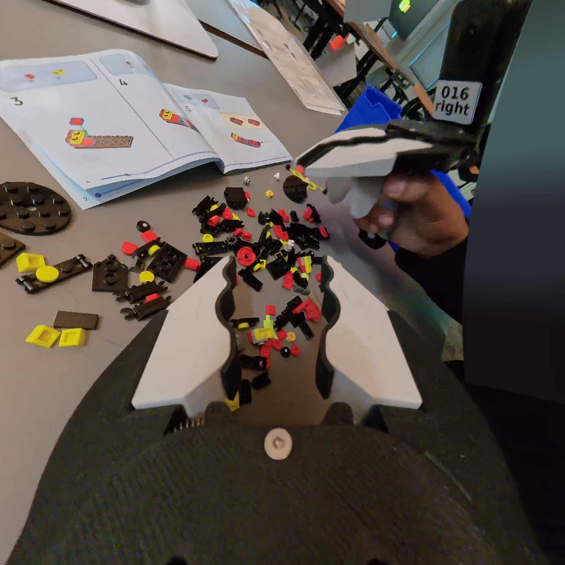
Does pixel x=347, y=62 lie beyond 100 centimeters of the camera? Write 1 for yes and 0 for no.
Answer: 1
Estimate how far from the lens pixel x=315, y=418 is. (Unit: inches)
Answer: Looking through the camera, pixel x=315, y=418 is about 7.1 inches away.
